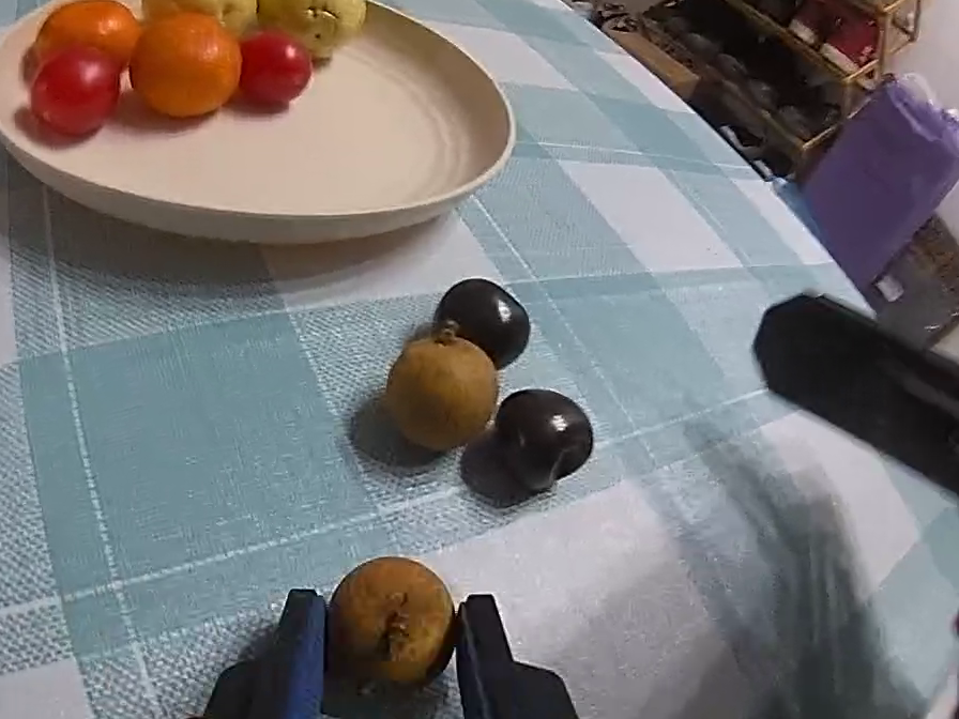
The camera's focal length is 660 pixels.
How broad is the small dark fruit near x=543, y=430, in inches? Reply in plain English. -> A gripper closing on the small dark fruit near x=543, y=430 needs an opening of about 1.0 inches.
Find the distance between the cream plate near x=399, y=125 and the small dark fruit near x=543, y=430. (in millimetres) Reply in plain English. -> The estimated distance from the small dark fruit near x=543, y=430 to the cream plate near x=399, y=125 is 177 millimetres.
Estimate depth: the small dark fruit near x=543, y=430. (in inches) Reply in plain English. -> The estimated depth of the small dark fruit near x=543, y=430 from the camera is 6.9 inches.
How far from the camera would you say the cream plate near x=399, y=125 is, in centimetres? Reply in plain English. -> Measured from the camera, the cream plate near x=399, y=125 is 27.5 centimetres away.
